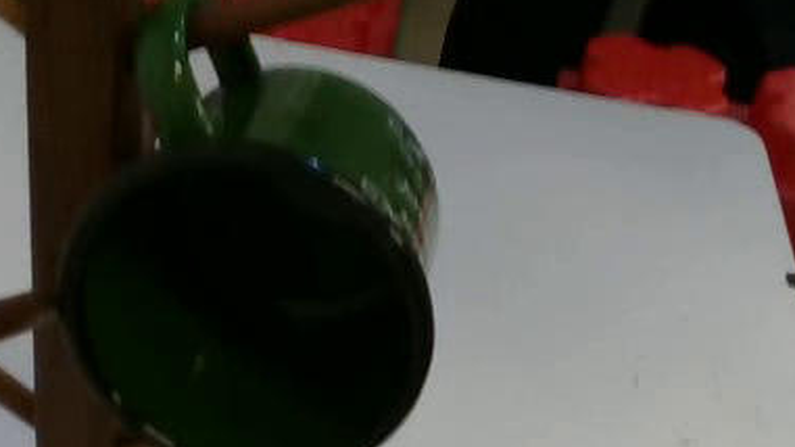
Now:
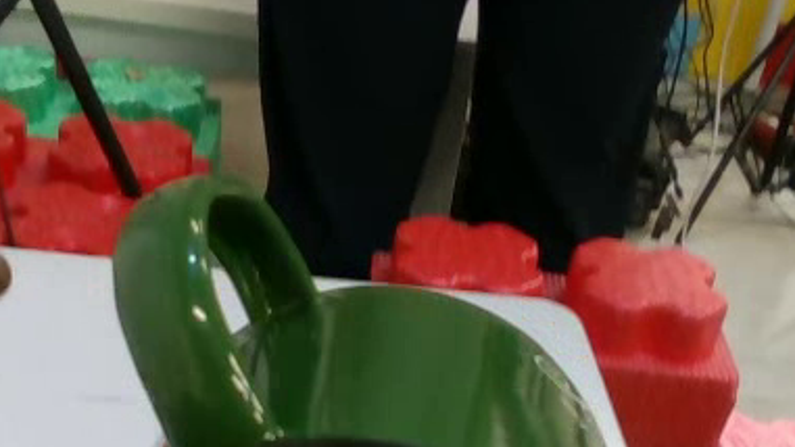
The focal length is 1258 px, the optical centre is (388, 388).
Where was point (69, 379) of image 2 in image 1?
hidden
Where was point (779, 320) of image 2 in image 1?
out of view
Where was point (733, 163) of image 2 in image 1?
out of view
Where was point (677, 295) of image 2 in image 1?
out of view
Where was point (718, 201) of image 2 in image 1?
out of view
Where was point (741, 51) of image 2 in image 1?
out of view
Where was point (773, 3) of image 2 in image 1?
out of view
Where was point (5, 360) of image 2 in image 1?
hidden
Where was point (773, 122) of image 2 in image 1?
out of view
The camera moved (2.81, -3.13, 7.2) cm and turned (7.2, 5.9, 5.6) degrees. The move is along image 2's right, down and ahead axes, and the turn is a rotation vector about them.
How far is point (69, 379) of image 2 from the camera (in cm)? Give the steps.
Match in image 1: hidden, so can't triangulate
Depth ≈ 72.8 cm
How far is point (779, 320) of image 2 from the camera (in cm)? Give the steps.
Match in image 1: out of view, so can't triangulate
Depth ≈ 221.3 cm
